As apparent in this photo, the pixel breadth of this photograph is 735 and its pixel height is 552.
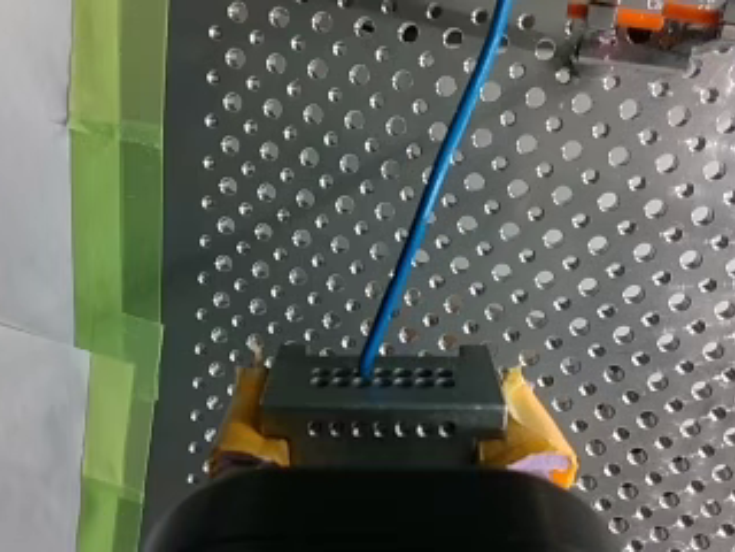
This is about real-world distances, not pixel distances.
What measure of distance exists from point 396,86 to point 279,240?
9.4 centimetres

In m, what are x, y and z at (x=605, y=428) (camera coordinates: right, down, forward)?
(0.117, 0.075, 0.338)

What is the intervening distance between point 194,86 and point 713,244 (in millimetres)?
251

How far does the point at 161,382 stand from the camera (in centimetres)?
38.2

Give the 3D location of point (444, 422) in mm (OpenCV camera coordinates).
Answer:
(13, 25, 116)

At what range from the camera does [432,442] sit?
0.117 meters

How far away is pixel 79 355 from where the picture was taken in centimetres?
38.9

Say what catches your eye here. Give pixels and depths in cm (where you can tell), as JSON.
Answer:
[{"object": "blue cable", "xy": [435, 182]}, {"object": "dark grey connector", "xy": [382, 389], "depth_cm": 11.9}, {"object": "orange-tipped clip", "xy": [676, 14]}]

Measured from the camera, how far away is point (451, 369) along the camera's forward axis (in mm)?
125

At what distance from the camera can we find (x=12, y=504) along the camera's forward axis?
43.3cm

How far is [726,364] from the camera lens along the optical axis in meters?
0.319

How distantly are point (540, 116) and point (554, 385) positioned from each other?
0.422 feet

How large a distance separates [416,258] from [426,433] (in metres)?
0.222

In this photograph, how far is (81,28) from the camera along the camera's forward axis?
34.0cm

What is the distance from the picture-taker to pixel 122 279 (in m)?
0.370

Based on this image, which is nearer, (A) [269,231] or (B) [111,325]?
(A) [269,231]

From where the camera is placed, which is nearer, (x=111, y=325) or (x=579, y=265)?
(x=579, y=265)

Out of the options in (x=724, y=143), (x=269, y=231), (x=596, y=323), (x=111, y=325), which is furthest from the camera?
(x=111, y=325)
